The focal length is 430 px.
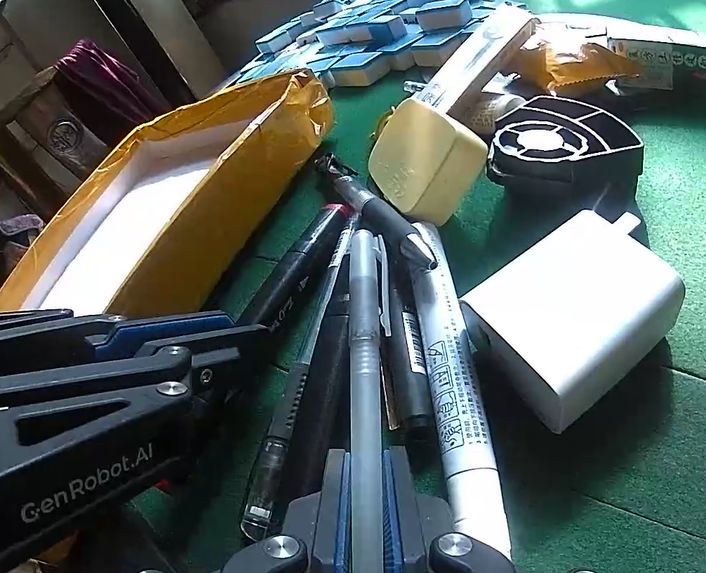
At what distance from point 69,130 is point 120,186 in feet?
2.553

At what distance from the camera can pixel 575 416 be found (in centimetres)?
10.2

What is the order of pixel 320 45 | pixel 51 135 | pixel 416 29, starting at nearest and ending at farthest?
1. pixel 416 29
2. pixel 320 45
3. pixel 51 135

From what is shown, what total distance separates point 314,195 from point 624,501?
0.209 metres

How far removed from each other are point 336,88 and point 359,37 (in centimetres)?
7.2

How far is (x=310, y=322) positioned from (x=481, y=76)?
0.162 metres

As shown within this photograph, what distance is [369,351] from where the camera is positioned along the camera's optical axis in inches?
5.36

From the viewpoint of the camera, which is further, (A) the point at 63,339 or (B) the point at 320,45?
(B) the point at 320,45

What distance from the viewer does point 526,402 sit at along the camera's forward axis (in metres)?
0.115

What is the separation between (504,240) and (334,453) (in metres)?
0.108

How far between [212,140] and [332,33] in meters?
0.168

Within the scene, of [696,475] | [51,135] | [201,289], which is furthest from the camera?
[51,135]

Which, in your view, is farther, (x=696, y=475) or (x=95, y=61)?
(x=95, y=61)

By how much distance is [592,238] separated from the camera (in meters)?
0.117

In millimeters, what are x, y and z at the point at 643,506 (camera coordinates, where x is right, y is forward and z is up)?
(80, 86, -56)

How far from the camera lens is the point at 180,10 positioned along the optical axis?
147.1cm

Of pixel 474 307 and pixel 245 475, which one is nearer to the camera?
pixel 474 307

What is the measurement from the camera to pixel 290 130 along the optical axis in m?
0.235

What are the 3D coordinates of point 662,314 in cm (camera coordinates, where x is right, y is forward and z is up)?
(8.7, 9.9, -0.4)

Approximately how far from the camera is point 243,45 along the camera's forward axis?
1648 millimetres

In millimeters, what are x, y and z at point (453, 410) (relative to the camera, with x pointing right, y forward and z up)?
(28, 113, -34)

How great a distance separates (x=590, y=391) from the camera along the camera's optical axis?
0.099 m

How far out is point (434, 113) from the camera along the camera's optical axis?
0.171 metres
